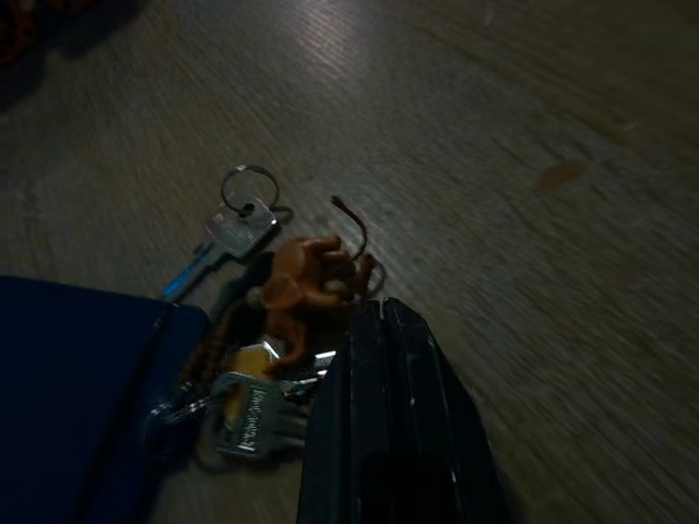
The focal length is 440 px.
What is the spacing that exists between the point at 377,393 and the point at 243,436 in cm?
5.2

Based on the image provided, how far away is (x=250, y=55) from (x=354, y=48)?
6.0 centimetres

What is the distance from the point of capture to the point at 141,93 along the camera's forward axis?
0.782 feet

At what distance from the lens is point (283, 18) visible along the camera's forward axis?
226 millimetres

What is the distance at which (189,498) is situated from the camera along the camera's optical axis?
116 mm

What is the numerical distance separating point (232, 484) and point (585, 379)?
0.09 metres

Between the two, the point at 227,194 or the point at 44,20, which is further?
the point at 44,20

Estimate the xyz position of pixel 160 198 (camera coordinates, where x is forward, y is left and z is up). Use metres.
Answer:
(0.184, 0.081, 0.029)

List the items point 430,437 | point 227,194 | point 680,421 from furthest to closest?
point 227,194, point 680,421, point 430,437

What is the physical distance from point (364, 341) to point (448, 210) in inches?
2.58

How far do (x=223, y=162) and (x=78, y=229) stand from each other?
0.246 ft

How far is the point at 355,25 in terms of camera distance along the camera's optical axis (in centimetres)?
20.2

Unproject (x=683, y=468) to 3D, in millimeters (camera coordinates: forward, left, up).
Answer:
(88, -70, -42)

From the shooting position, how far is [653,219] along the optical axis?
0.11 m

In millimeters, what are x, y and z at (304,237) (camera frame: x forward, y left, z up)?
(140, 14, 9)

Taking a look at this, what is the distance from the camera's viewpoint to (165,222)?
0.17 metres

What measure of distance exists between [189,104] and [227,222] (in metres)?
0.09

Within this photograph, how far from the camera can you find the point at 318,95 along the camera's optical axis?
0.18 metres

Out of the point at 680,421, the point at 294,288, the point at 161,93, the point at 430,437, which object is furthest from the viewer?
the point at 161,93

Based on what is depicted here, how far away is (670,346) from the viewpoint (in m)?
0.10

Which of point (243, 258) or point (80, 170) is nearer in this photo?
point (243, 258)

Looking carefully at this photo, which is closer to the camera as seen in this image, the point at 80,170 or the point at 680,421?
the point at 680,421

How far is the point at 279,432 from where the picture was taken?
4.31 inches
